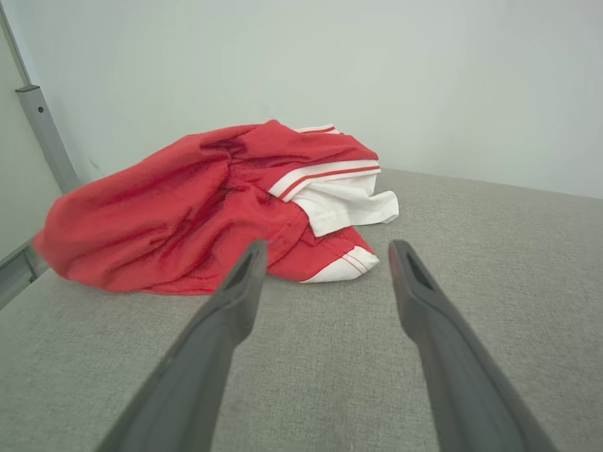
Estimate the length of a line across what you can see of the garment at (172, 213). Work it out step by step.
Physical size ≈ 29.0 cm
Endpoints: (44, 226), (393, 192)
Size in pixels = √((393 - 44)² + (226 - 192)²) = 351 px
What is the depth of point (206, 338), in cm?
6.9
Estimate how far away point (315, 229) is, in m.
0.26
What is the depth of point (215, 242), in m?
0.24
